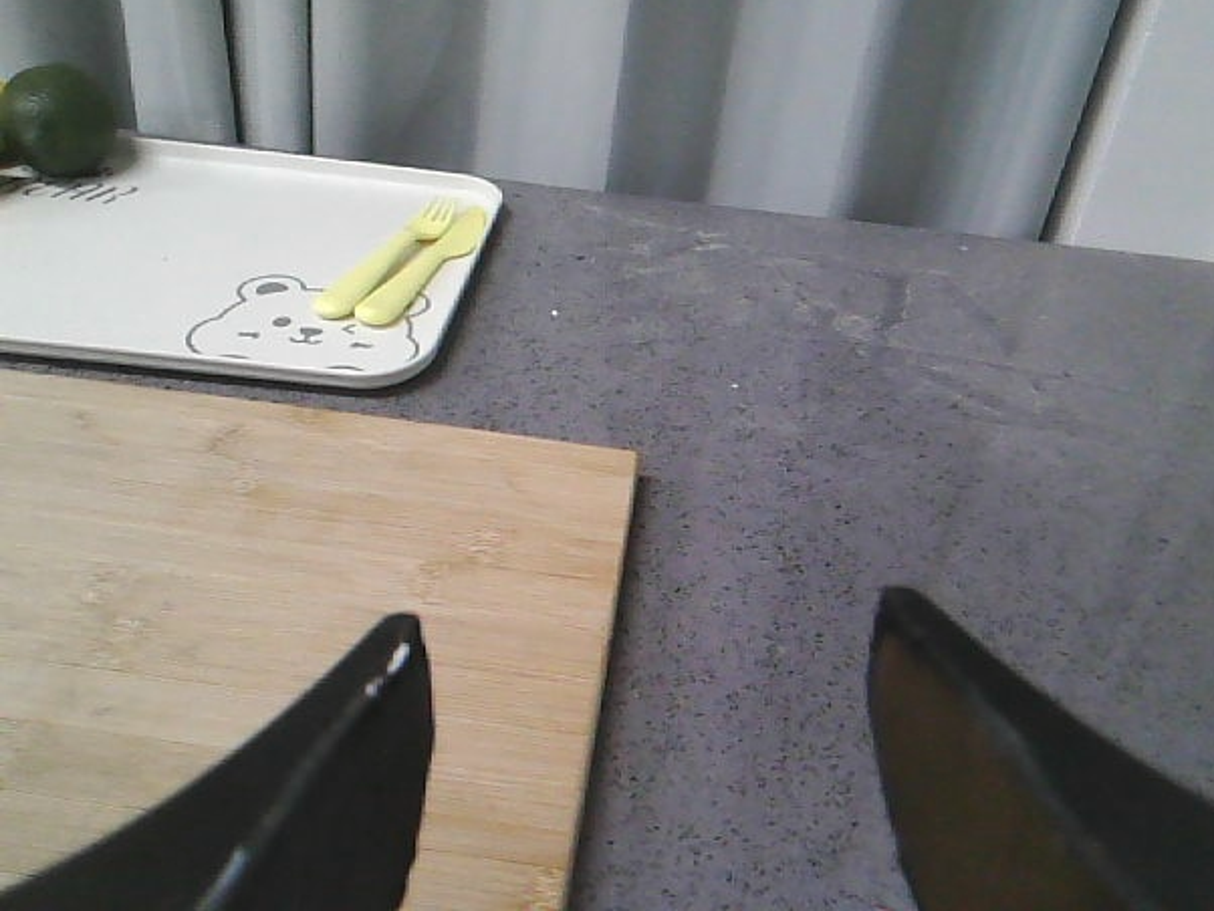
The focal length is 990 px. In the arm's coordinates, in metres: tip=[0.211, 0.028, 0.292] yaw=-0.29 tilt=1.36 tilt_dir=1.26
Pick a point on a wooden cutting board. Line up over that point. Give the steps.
Wooden cutting board: at (204, 549)
Where the gripper would land: below the picture
Offset right in the picture: about -0.155 m
Offset up in the picture: about 0.200 m
Picture right, in the arm's axes = (cos(yaw), sin(yaw)) = (cos(-0.29), sin(-0.29)) = (0.958, -0.286)
Picture up, in the arm's axes = (-sin(yaw), cos(yaw)) = (0.286, 0.958)
Move = offset right * picture right + offset up * picture up = -0.155 * (0.958, -0.286) + 0.200 * (0.286, 0.958) = (-0.091, 0.236) m
Target = tip + move = (0.211, 0.028) + (-0.091, 0.236) = (0.120, 0.264) m
Length of the move = sqrt((-0.091)^2 + 0.236^2) = 0.253 m
Lined up before the move (within 0.02 m)? 0.253 >= 0.02, so no
